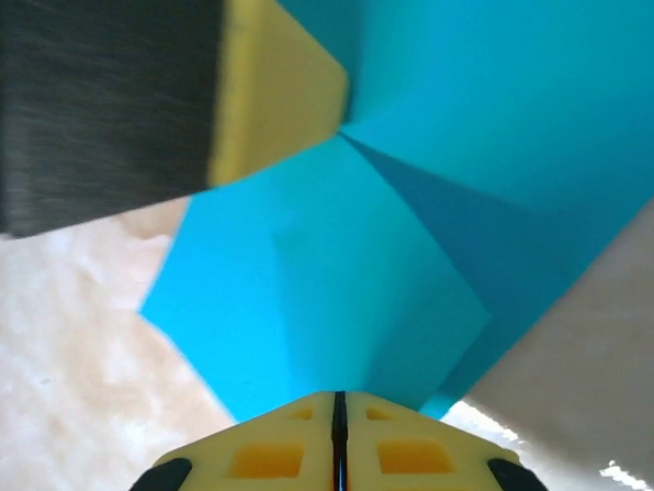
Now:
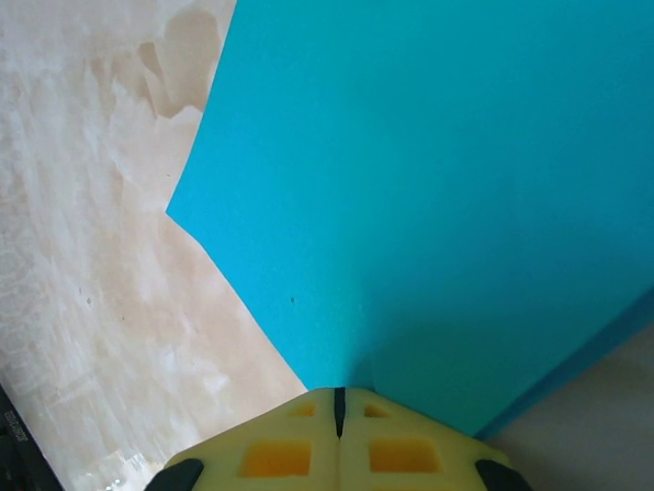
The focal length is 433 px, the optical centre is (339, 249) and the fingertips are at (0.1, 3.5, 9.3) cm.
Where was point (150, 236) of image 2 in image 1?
[120, 330]
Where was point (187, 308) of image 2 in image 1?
[155, 390]
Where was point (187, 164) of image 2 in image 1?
[158, 274]
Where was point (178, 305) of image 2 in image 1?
[146, 388]
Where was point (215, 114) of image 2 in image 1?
[186, 239]
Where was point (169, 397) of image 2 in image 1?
[133, 466]
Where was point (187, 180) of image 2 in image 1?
[158, 286]
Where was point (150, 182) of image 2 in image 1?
[122, 286]
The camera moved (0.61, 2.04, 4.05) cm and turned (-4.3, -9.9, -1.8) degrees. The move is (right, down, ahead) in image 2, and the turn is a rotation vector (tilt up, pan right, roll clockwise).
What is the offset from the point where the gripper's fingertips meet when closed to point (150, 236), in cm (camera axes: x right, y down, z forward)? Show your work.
In image 1: (120, 330)
Lens distortion: small
Corrected for the turn = (120, 330) rotated by (4.3, 9.9, 1.8) degrees = (207, 287)
Shift in x = 207 − 150 = 57 px
Pixels from centre = 207 − 339 = -132 px
Depth = (focal length × move right − pixels from centre × move ahead) / shift = (433 × 0.61 − (-132) × 4.05) / 57 = (264.13 − (-534.6)) / 57 = 798.73 / 57 = 14.0 cm
Right of the camera = (x − centre x) × depth / focal length = (150 − 339) × 14.0 / 433 = -6.1 cm
Down from the camera = (y − centre y) × depth / focal length = (236 − 249) × 14.0 / 433 = -0.4 cm
From the fingertips = (right, down, depth) − fingertips = (-6.1, -0.4, 14.0) − (0.1, 3.5, 9.3) = (-6.2, -3.9, 4.7) cm
Between the fingers? no
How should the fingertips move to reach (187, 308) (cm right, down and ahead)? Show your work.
In image 1: (155, 390)
Lens distortion: small
Corrected for the turn = (155, 390) rotated by (4.3, 9.9, 1.8) degrees = (237, 344)
Shift in x = 237 − 187 = 50 px
Pixels from centre = 237 − 339 = -102 px
Depth = (focal length × move right − pixels from centre × move ahead) / shift = (433 × 0.61 − (-102) × 4.05) / 50 = (264.13 − (-413.1)) / 50 = 677.23 / 50 = 13.5 cm
Right of the camera = (x − centre x) × depth / focal length = (187 − 339) × 13.5 / 433 = -4.7 cm
Down from the camera = (y − centre y) × depth / focal length = (308 − 249) × 13.5 / 433 = 1.8 cm
From the fingertips = (right, down, depth) − fingertips = (-4.7, 1.8, 13.5) − (0.1, 3.5, 9.3) = (-4.8, -1.7, 4.2) cm
Between the fingers? no
